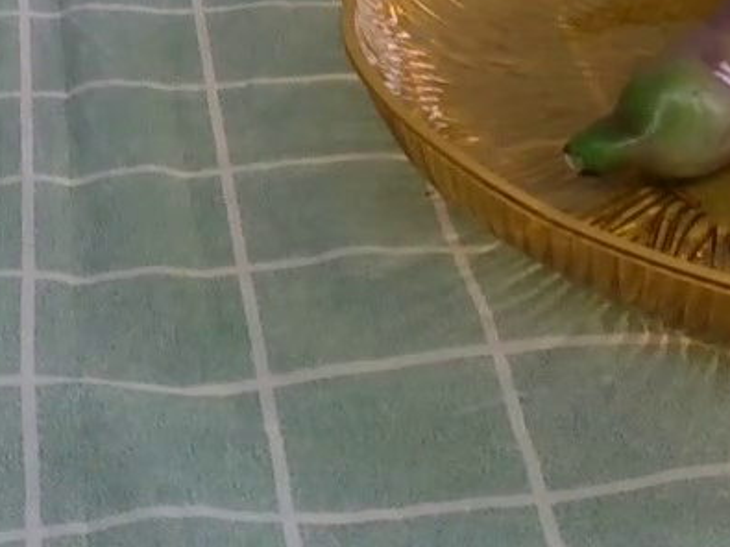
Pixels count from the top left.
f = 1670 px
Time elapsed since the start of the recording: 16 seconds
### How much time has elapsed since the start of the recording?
16 seconds

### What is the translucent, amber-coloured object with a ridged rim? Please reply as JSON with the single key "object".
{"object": "dish"}

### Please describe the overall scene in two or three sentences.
A translucent amber dish with a ridged rim rests at the upper right on a pale green cloth patterned with white grid lines. A glossy green item with a purplish area lies in the dish, partly cut off by the edge of the photo. The remainder of the cloth is clear of objects.

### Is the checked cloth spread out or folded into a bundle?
Spread out

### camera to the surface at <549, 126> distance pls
The camera sees the surface at <549, 126> at a depth of 0.412 meters.

